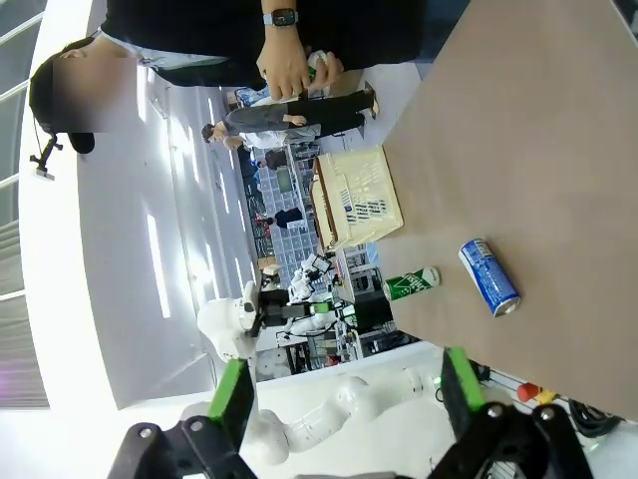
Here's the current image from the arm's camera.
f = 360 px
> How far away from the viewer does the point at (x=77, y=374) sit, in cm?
It's about 251.1 centimeters away.
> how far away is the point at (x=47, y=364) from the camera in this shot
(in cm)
That's 244.2 centimeters.
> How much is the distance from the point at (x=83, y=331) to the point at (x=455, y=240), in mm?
Somewhere around 2964 millimeters.
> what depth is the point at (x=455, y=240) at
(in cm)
The point at (x=455, y=240) sits about 79.3 centimeters away.
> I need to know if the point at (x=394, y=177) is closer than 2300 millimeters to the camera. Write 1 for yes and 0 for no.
1
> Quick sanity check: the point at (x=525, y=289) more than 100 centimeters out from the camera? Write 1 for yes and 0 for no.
0
